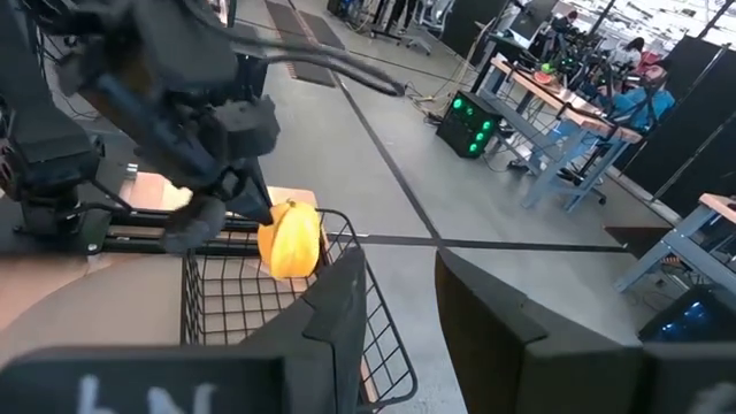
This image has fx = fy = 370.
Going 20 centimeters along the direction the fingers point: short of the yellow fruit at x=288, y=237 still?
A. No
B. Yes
B.
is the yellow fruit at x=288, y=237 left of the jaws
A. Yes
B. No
A.
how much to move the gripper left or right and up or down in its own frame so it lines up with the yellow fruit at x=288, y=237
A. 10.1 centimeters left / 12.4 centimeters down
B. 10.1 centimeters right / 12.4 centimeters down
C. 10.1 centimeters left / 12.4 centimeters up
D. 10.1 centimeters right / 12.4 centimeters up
A.
